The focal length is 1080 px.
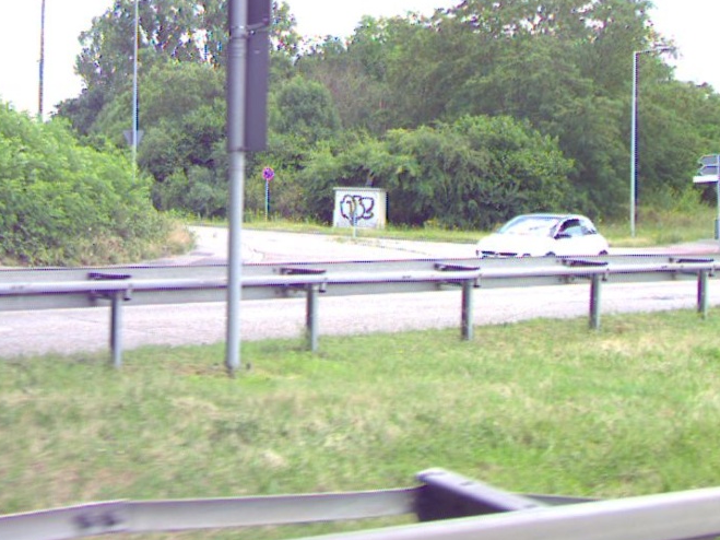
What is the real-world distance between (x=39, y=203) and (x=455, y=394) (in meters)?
17.5

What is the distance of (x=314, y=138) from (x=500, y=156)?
1190 cm

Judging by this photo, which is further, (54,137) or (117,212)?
(54,137)

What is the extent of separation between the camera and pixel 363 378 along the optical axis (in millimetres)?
8360

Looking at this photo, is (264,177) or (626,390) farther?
(264,177)

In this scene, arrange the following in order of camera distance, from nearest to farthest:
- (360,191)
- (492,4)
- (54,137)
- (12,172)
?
(12,172) < (54,137) < (360,191) < (492,4)

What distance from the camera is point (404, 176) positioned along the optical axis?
54843mm

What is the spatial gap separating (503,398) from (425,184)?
46.7 meters

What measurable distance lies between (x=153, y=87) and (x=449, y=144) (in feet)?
70.3

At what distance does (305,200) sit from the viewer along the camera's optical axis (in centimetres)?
5760

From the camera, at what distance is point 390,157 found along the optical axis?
5431cm

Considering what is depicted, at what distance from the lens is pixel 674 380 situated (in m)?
9.05

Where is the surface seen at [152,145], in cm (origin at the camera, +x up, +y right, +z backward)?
(702, -1227, -6301)

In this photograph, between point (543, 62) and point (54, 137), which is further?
point (543, 62)

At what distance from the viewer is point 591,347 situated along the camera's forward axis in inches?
430

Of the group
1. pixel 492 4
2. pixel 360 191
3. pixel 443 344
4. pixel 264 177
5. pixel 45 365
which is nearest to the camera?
pixel 45 365

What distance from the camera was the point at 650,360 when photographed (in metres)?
10.3

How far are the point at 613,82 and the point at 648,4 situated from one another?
5219mm

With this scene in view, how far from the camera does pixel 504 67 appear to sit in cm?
6481

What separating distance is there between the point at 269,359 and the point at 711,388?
324 cm

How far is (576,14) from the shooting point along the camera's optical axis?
66583 mm

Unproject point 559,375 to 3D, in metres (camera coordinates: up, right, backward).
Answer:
(-0.76, 1.46, -8.94)

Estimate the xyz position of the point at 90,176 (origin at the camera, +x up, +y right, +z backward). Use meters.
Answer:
(2.25, -6.81, -26.72)
